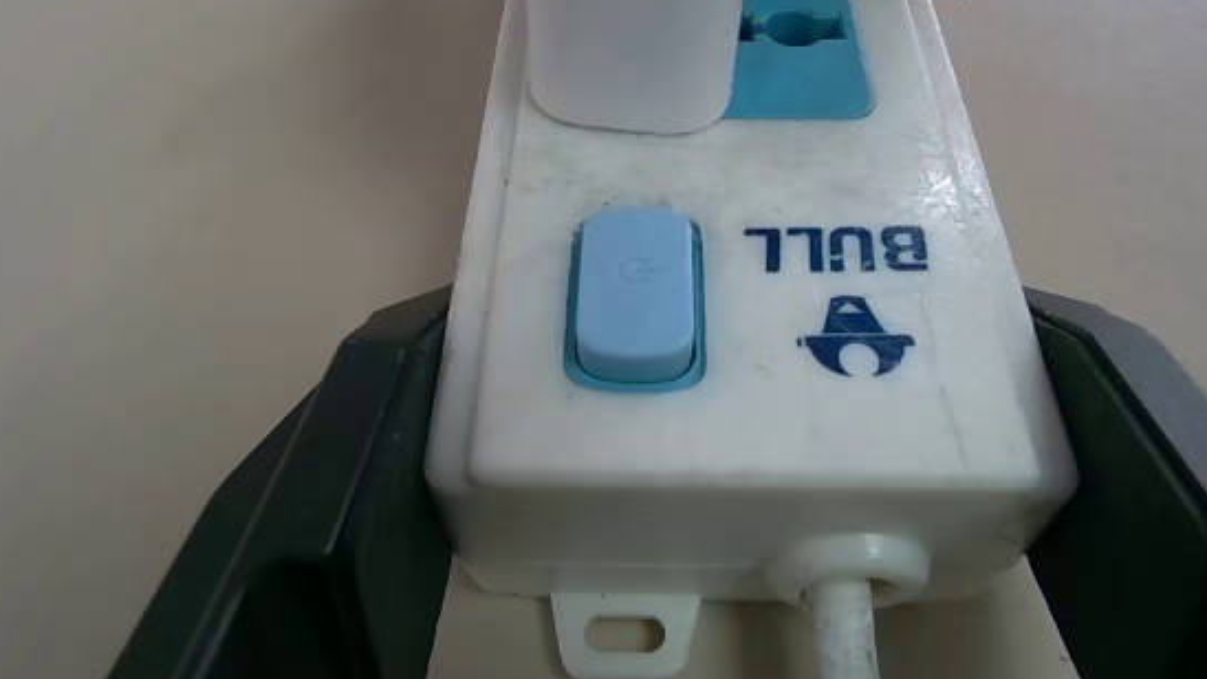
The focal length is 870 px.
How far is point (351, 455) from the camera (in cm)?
6.7
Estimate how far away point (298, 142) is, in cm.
14.6
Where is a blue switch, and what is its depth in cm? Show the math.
Location: (633, 305)
Opposite edges: (571, 298), (699, 298)
Apparent size = 699 - 571 = 128 px
Actual size: about 1.2 cm
Depth = focal length * actual size / apparent size = 870 * 1.2 / 128 = 8.2 cm
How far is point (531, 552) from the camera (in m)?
0.086
